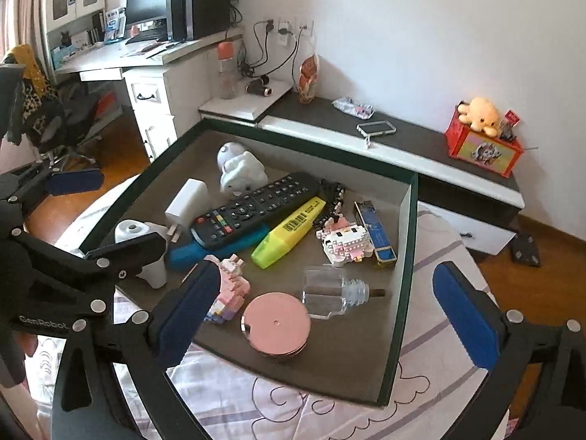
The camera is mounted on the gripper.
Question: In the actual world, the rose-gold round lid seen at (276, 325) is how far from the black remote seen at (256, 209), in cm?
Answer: roughly 12.7 cm

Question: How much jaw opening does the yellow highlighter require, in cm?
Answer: roughly 2.6 cm

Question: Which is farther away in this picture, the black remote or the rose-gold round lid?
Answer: the black remote

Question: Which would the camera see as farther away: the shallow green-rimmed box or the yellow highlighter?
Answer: the yellow highlighter

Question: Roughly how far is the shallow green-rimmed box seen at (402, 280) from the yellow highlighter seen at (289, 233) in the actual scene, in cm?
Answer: roughly 11.2 cm

